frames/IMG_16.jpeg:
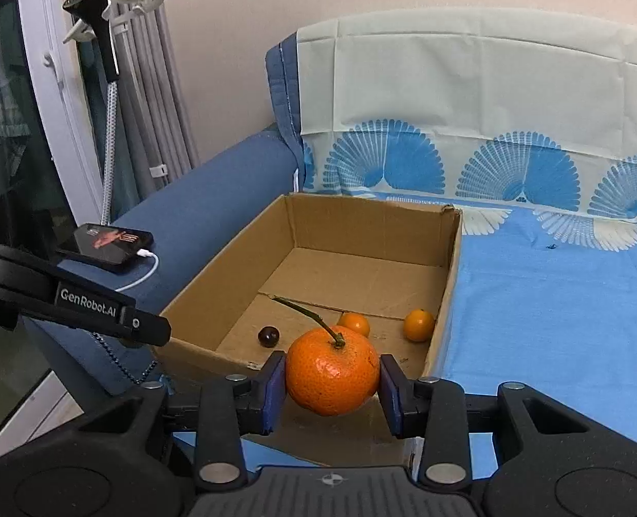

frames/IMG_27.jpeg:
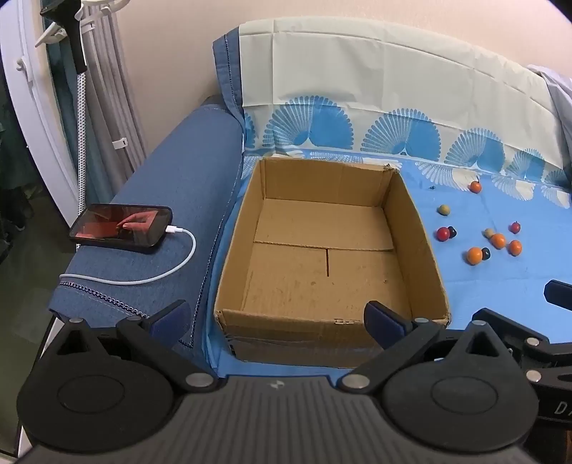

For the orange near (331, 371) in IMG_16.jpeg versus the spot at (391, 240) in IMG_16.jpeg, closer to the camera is the orange near (331, 371) in IMG_16.jpeg.
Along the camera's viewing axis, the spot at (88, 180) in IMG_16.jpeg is 108.0 cm out.
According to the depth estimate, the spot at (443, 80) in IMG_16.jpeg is 68.8 cm from the camera.
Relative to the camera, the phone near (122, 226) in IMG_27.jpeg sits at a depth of 31.6 cm.
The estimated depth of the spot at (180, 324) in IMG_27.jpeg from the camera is 12.1 cm.
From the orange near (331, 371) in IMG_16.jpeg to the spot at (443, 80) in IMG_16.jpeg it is 73.3 cm.
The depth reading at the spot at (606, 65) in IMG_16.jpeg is 54.2 cm.
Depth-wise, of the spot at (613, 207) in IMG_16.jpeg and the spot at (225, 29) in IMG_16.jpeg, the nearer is the spot at (613, 207) in IMG_16.jpeg.
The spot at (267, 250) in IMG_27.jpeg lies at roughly 47.2 cm from the camera.
